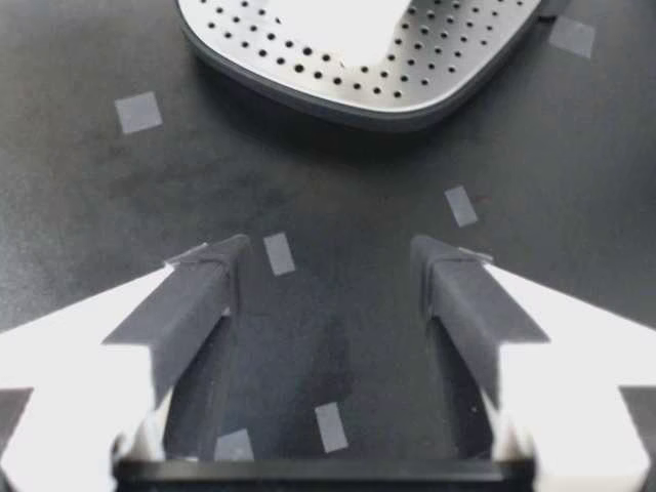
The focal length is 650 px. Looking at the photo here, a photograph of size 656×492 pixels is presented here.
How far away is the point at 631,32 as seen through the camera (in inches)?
13.48

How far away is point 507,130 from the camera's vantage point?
1.063ft

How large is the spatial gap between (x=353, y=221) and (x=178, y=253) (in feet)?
0.268

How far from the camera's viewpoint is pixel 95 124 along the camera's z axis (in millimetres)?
315

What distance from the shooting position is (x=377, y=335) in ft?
0.960

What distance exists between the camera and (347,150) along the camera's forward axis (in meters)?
0.318

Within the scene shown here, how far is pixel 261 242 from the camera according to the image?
0.992 ft

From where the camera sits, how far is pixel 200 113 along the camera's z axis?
1.050 feet

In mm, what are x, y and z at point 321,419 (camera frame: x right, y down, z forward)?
(-2, 71, 281)

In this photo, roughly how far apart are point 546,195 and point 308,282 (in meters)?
0.123

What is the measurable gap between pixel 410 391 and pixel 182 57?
7.76 inches

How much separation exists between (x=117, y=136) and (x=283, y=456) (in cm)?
16.9

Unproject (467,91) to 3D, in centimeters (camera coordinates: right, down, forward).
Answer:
(6.5, -7.5, 29.8)

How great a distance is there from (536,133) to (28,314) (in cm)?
25.3

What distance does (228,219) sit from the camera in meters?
0.305

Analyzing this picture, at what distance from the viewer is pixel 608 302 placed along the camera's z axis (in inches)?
11.79

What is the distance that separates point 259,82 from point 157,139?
0.061m

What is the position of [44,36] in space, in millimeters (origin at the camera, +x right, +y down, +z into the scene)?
(-141, -110, 328)
